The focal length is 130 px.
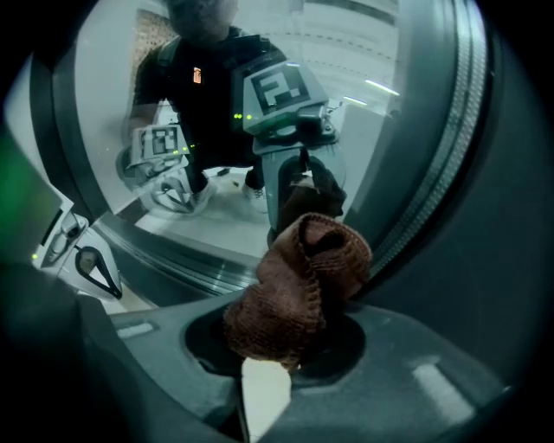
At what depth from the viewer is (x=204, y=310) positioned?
2.39 inches

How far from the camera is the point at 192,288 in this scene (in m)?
0.232

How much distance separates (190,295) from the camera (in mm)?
222

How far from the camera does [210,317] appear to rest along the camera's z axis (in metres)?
0.060

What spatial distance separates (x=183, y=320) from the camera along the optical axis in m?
0.046

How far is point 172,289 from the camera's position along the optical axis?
22.3cm

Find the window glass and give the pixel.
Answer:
[156, 200]

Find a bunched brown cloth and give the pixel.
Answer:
[298, 285]

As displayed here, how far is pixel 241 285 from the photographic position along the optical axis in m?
0.249

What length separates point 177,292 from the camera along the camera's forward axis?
0.221 metres
